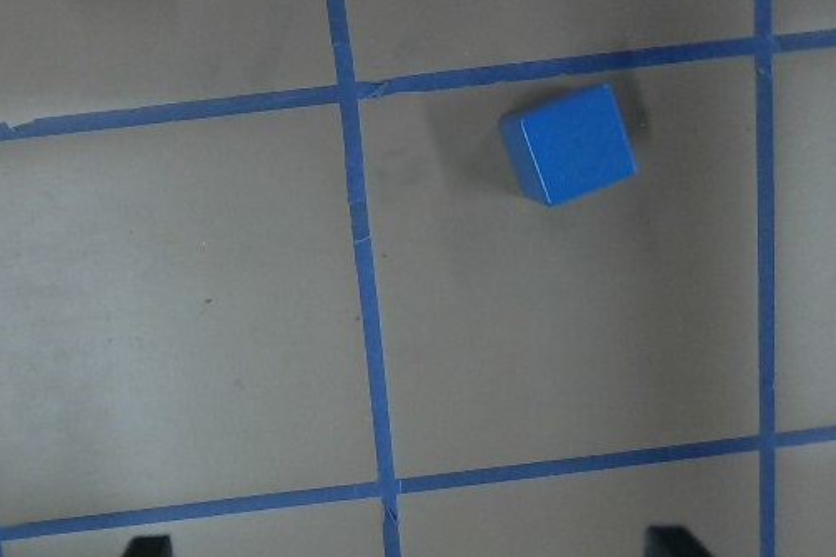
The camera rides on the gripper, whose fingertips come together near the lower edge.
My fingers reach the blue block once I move 0.10 m to the right, 0.09 m up and 0.25 m forward.
